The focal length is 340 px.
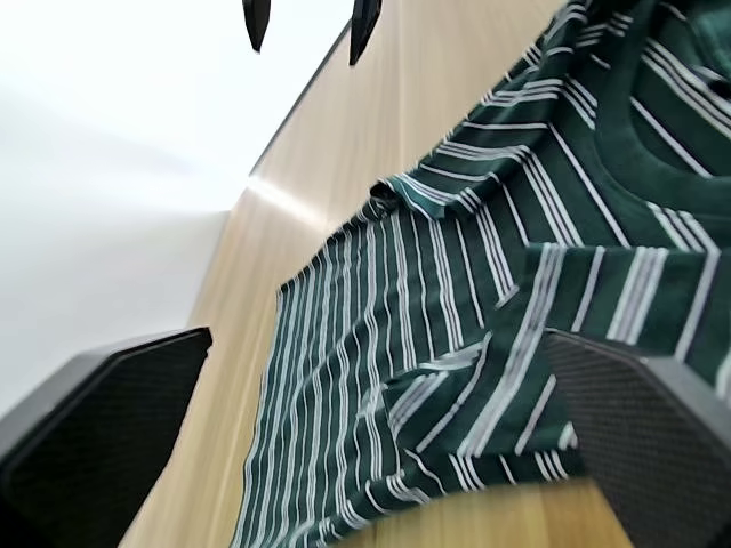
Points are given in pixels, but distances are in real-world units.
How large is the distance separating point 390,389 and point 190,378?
0.483ft

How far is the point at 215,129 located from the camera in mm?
841

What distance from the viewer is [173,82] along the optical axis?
2.474ft

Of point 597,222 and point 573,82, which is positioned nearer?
point 597,222

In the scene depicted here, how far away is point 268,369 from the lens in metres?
0.400

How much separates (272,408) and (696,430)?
0.355 meters

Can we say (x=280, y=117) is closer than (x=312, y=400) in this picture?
No

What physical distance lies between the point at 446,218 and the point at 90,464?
23.8cm

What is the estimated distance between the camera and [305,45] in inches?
28.34

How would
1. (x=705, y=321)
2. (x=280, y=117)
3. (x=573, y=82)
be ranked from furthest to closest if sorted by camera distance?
(x=280, y=117) → (x=573, y=82) → (x=705, y=321)

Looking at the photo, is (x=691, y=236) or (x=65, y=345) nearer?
(x=691, y=236)

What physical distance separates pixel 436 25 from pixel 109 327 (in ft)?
2.386

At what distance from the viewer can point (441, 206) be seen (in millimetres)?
258

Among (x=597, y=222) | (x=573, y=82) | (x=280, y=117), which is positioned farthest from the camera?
(x=280, y=117)

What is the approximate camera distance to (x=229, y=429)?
42.4 cm

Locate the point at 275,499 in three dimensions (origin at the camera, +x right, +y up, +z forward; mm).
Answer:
(-78, -165, 284)

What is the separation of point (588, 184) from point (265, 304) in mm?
420

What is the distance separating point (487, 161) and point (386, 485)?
0.217 m

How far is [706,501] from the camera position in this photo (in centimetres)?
4.4

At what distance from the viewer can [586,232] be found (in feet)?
0.548

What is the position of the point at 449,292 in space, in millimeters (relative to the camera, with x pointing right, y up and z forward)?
(51, 4, 222)

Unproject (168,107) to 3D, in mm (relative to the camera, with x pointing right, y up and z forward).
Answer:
(-463, 438, 793)

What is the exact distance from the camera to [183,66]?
0.733 meters
